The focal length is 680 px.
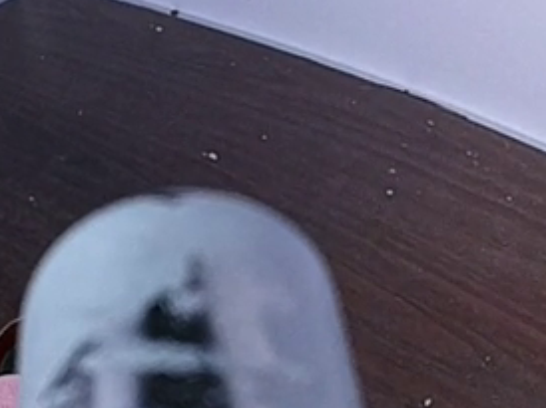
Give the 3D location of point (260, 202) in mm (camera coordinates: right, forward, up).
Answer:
(-9, 488, 1)

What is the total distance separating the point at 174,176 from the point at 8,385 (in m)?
0.216

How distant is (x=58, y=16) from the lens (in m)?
0.688

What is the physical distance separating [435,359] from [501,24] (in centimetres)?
30.6

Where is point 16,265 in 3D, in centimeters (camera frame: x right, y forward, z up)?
(-17.0, 42.7, -4.0)

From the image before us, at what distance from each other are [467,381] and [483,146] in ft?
0.784

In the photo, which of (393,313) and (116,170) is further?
(116,170)

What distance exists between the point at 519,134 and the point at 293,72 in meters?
0.215

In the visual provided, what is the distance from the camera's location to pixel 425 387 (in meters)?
0.382

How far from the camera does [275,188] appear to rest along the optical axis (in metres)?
0.500

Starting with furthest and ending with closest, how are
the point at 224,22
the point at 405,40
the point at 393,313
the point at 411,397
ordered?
1. the point at 224,22
2. the point at 405,40
3. the point at 393,313
4. the point at 411,397

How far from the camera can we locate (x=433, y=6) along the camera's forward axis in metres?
0.573

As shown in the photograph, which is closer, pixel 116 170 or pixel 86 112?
pixel 116 170

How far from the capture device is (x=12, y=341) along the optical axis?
0.367 m

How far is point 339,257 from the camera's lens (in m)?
0.454

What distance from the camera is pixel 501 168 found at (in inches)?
21.20

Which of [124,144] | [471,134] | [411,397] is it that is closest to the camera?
[411,397]

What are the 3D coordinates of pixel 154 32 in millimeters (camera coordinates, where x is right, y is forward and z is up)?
(-117, 663, 174)

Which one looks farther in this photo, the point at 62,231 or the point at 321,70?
the point at 321,70

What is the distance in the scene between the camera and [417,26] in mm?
593

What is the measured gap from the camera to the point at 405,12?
59.1 centimetres

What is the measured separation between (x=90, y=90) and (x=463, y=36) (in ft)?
1.096

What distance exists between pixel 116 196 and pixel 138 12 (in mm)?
291
